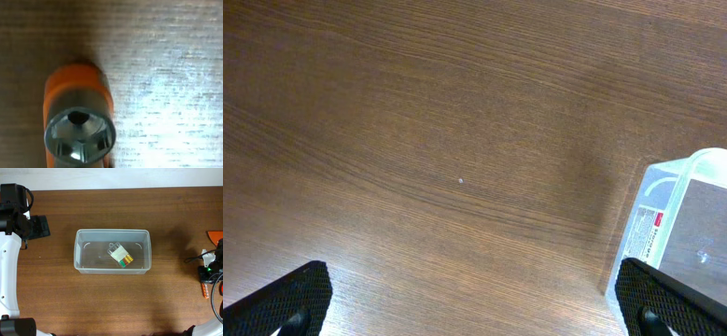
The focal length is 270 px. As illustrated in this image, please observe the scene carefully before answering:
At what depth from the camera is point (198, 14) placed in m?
0.072

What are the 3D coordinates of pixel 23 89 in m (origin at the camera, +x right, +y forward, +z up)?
(-0.025, 0.076, -0.002)

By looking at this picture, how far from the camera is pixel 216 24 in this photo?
0.074m

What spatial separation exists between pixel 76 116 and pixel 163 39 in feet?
0.102

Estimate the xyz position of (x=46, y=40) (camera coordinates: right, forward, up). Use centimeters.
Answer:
(-1.7, 7.0, 1.1)

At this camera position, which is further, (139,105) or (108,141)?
(139,105)

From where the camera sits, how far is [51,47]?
0.071 metres

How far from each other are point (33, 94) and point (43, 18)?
0.022 m

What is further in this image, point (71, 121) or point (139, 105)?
point (139, 105)

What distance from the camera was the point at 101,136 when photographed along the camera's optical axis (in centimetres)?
6.3

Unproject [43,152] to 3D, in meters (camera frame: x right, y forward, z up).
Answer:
(-0.023, 0.088, -0.023)

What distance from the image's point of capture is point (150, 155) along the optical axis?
0.094 meters

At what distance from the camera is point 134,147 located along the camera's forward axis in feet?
0.299

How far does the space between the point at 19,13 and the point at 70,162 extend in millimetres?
38

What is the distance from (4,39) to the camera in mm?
68

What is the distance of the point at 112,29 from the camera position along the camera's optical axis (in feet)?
0.233

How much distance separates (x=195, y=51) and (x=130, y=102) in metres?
0.023

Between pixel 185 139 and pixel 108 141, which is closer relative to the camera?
pixel 108 141

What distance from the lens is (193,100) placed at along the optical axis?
8.5cm

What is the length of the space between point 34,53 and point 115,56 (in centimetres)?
2.2
